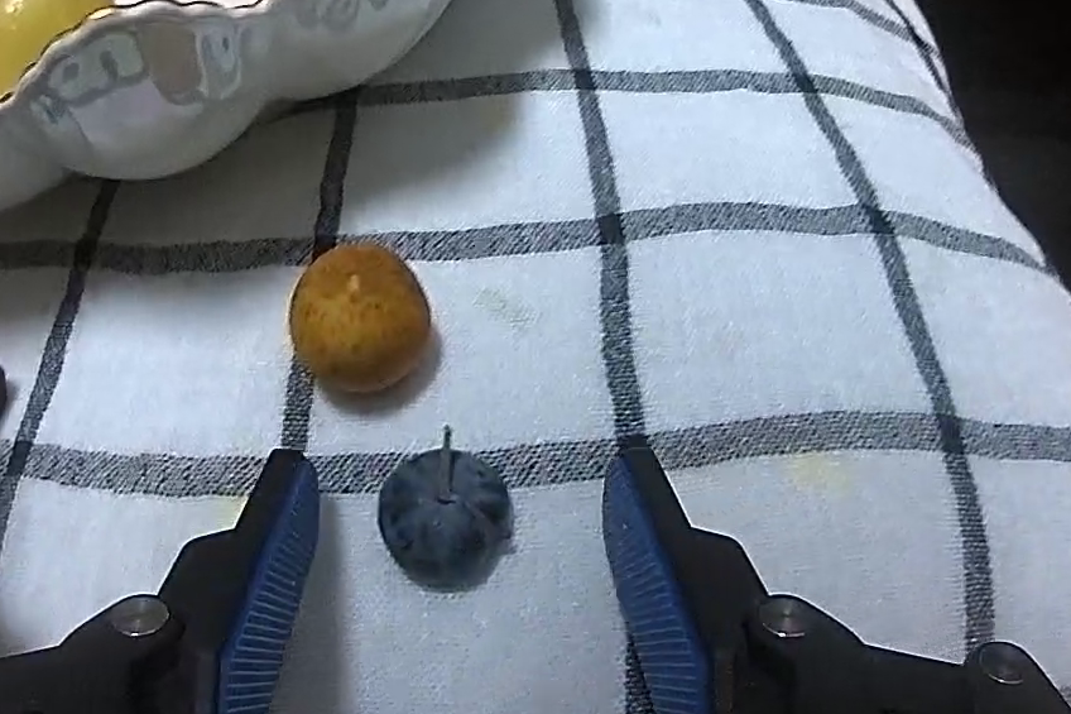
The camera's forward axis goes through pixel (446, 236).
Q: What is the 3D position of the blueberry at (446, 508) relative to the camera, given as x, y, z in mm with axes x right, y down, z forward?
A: -2, 38, 116
